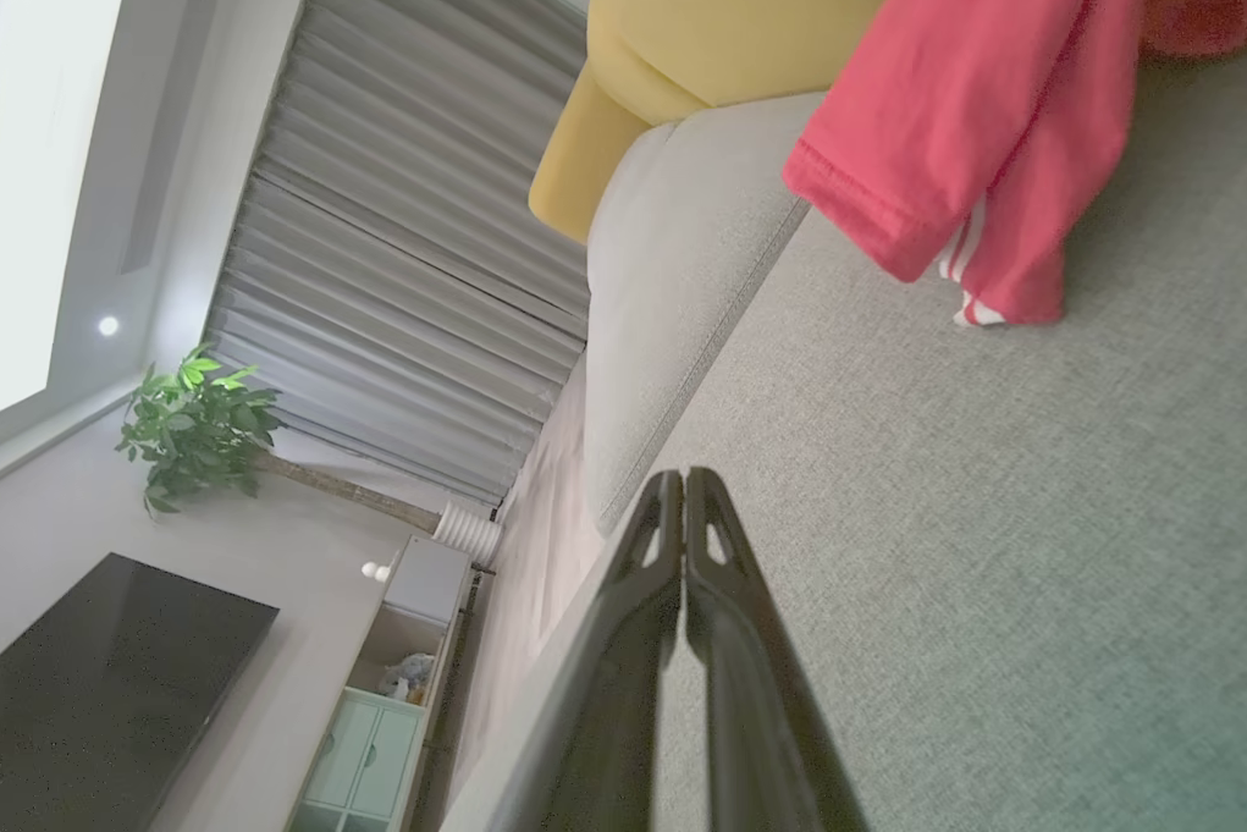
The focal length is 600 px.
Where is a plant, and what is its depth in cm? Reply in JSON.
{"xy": [203, 420], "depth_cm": 292.7}
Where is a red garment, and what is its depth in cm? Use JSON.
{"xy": [956, 152], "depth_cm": 16.9}
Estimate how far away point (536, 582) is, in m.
2.31
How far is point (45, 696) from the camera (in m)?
1.91
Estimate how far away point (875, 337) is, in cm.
24.5
